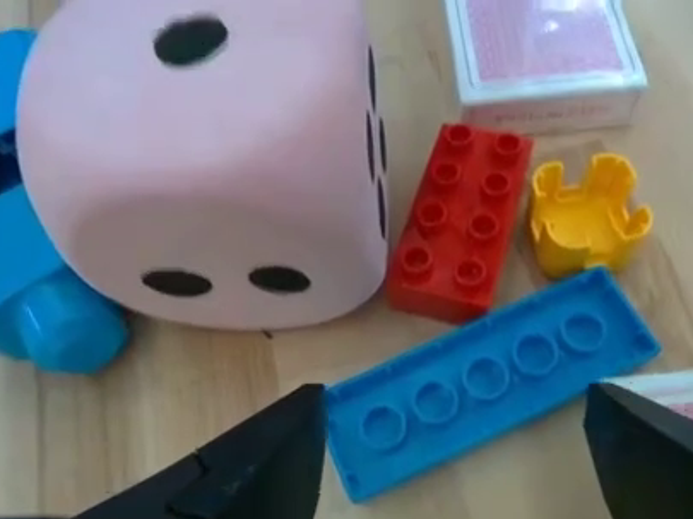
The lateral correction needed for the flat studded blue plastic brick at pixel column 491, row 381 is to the right.
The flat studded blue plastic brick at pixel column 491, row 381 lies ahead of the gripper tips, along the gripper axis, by 4.5 centimeters.
